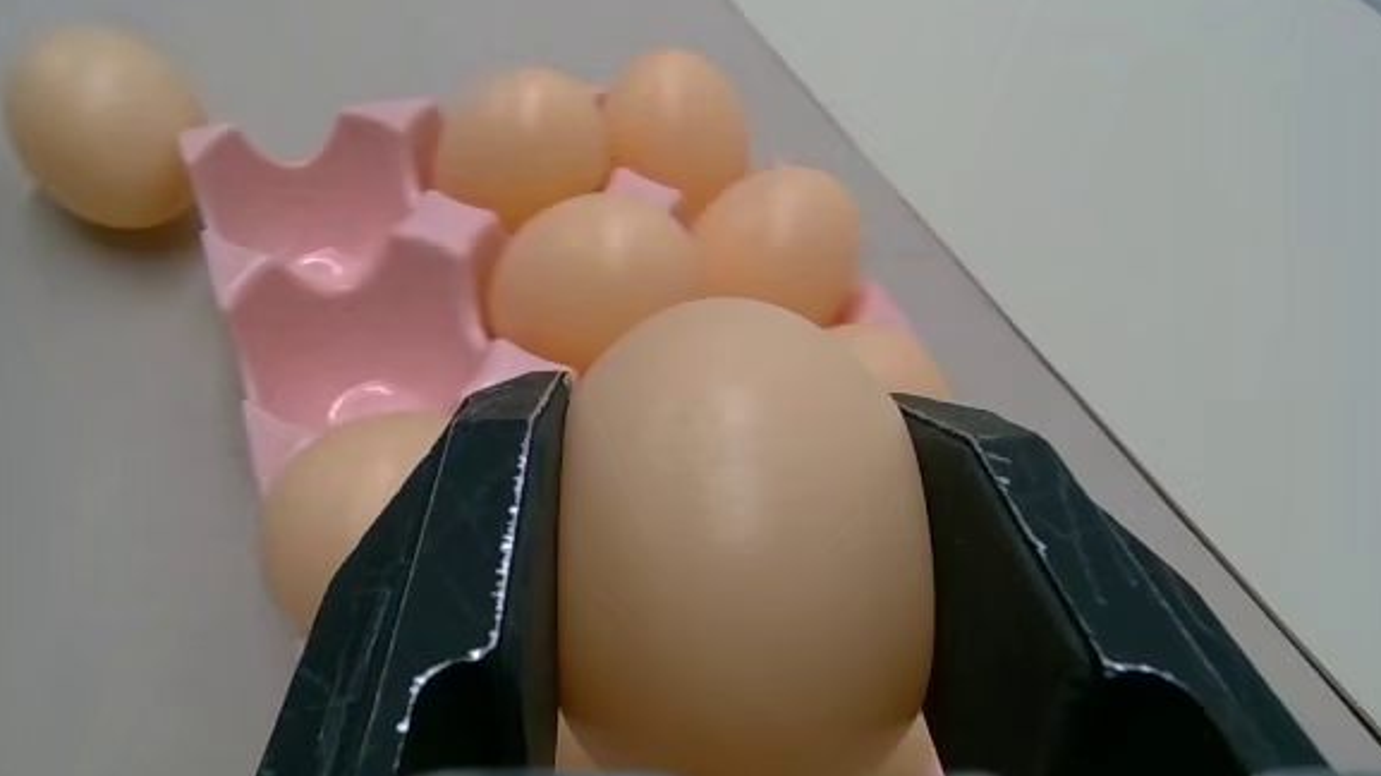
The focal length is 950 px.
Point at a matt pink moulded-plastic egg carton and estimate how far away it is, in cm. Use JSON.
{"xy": [350, 324], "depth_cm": 19.9}
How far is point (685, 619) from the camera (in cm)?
7.6
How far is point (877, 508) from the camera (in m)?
0.081
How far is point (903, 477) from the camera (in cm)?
8.4
